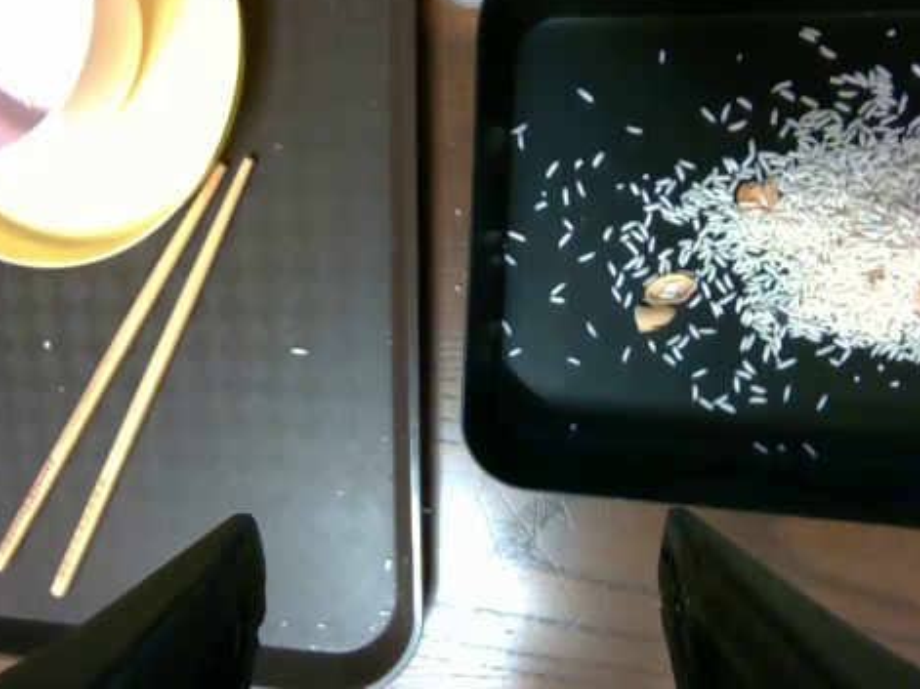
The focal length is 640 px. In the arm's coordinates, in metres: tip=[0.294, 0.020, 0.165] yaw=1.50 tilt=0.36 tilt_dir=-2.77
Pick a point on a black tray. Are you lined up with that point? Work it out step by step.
Black tray: pixel (592, 428)
Where the gripper would land: (517, 373)
Gap right in the image ≈ 0.032 m
Gap up in the image ≈ -0.022 m
Image right, in the arm's axes = (cos(yaw), sin(yaw)) = (cos(1.50), sin(1.50)) = (0.071, 0.997)
Image up, in the arm's axes = (-sin(yaw), cos(yaw)) = (-0.997, 0.071)
Move = gap right × image right + gap up × image up = 0.032 × (0.071, 0.997) + (-0.022) × (-0.997, 0.071) = (0.024, 0.030) m
Goal = tip + move = (0.294, 0.020) + (0.024, 0.030) = (0.318, 0.050) m
Distance to move = √(0.024² + 0.030²) = 0.038 m
Lined up (within 0.02 m)? 0.038 ≥ 0.02, so no
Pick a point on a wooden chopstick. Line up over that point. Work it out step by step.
Wooden chopstick: pixel (167, 262)
Where the gripper would land: (517, 373)
Gap right in the image ≈ -0.158 m
Gap up in the image ≈ 0.046 m
Image right, in the arm's axes = (cos(yaw), sin(yaw)) = (cos(1.50), sin(1.50)) = (0.071, 0.997)
Image up, in the arm's axes = (-sin(yaw), cos(yaw)) = (-0.997, 0.071)
Move = gap right × image right + gap up × image up = -0.158 × (0.071, 0.997) + 0.046 × (-0.997, 0.071) = (-0.057, -0.154) m
Goal = tip + move = (0.294, 0.020) + (-0.057, -0.154) = (0.237, -0.134) m
Distance to move = √((-0.057)² + (-0.154)²) = 0.164 m
Already lined up (within 0.02 m)? 0.164 ≥ 0.02, so no
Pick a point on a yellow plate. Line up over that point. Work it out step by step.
Yellow plate: pixel (49, 202)
Where the gripper would land: (517, 373)
Gap right in the image ≈ -0.214 m
Gap up in the image ≈ 0.073 m
Image right, in the arm's axes = (cos(yaw), sin(yaw)) = (cos(1.50), sin(1.50)) = (0.071, 0.997)
Image up, in the arm's axes = (-sin(yaw), cos(yaw)) = (-0.997, 0.071)
Move = gap right × image right + gap up × image up = -0.214 × (0.071, 0.997) + 0.073 × (-0.997, 0.071) = (-0.088, -0.208) m
Goal = tip + move = (0.294, 0.020) + (-0.088, -0.208) = (0.206, -0.188) m
Distance to move = √((-0.088)² + (-0.208)²) = 0.226 m
Already lined up (within 0.02 m)? 0.226 ≥ 0.02, so no
